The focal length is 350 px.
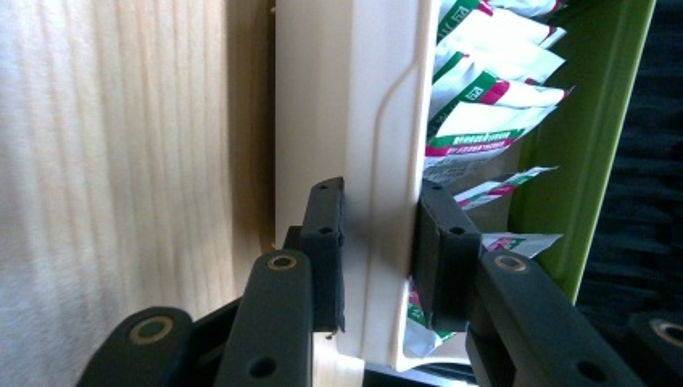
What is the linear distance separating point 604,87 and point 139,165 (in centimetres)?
16.2

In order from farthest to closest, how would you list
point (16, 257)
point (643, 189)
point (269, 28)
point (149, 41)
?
point (643, 189) → point (269, 28) → point (149, 41) → point (16, 257)

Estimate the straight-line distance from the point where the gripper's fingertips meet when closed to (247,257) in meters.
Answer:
0.050

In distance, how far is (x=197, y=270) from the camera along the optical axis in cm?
10.7

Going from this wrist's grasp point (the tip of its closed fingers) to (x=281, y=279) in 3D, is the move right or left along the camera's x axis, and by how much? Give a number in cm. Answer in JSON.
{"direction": "left", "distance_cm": 2.0}

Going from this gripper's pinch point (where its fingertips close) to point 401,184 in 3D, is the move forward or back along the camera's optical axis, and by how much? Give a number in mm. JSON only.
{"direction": "back", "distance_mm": 24}

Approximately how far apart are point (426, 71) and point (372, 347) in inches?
2.98

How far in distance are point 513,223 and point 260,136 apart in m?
0.153

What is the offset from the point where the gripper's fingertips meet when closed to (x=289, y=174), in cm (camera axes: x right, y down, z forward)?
(-2.8, -1.3, 1.7)

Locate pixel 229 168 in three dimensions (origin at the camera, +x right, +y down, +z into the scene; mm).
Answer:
(-37, -8, 118)

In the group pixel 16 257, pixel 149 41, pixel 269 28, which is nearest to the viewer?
pixel 16 257

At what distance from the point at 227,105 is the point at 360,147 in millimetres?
49

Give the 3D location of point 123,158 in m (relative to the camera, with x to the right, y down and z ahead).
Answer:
(-0.048, -0.008, 0.077)

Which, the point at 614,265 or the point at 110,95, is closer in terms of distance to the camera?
the point at 110,95

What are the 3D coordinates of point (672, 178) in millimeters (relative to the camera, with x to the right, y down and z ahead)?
(1919, -87, 2014)

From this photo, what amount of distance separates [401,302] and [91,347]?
0.073 meters

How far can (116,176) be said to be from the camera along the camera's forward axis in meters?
0.075

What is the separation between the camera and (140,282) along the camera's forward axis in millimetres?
86

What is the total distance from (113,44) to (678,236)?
2.813 metres

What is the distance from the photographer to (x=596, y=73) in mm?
139

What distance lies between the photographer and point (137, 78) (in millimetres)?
78

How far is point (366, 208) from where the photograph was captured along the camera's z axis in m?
0.093

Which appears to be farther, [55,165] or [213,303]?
[213,303]

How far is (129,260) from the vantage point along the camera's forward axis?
8.2 cm

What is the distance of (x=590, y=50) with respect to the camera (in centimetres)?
14.4

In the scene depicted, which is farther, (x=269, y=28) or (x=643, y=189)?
(x=643, y=189)

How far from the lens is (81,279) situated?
7.1cm
